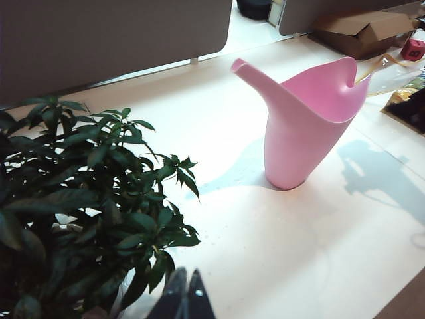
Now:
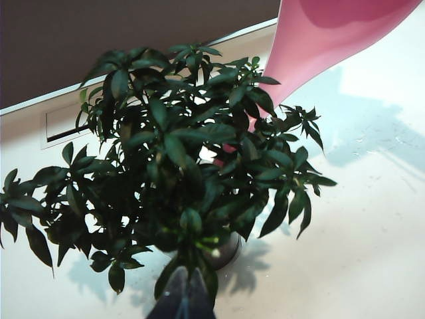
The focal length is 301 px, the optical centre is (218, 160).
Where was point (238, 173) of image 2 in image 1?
[100, 239]
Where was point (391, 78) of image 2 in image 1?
[263, 124]
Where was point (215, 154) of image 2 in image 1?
[75, 218]
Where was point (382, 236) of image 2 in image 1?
[261, 271]
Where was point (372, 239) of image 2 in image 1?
[253, 275]
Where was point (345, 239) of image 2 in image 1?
[230, 279]
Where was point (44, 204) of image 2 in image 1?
out of view
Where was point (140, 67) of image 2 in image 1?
out of view
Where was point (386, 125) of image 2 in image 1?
[261, 166]
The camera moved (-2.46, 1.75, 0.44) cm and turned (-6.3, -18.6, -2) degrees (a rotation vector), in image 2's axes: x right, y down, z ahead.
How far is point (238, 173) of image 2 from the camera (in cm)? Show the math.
Match in image 1: (100, 239)
Lens distortion: small
Without the rotation = (100, 239) rotated by (6.3, 18.6, 2) degrees = (203, 198)
Disparity in x = 203 - 238 = -35 px
Pixels from centre = 203 - 218 = -15 px
Depth = (focal length * move right - pixels from centre * move ahead) / disparity = (301 * (-2.46) - (-15) * 0.44) / (-35) = (-740.46 - (-6.6)) / (-35) = -733.86 / (-35) = 21.0 cm
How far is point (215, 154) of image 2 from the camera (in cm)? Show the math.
Match in image 1: (75, 218)
Lens distortion: small
Without the rotation = (75, 218) rotated by (6.3, 18.6, 2) degrees = (182, 177)
Disparity in x = 182 - 215 = -33 px
Pixels from centre = 182 - 218 = -36 px
Depth = (focal length * move right - pixels from centre * move ahead) / disparity = (301 * (-2.46) - (-36) * 0.44) / (-33) = (-740.46 - (-15.84)) / (-33) = -724.62 / (-33) = 22.0 cm
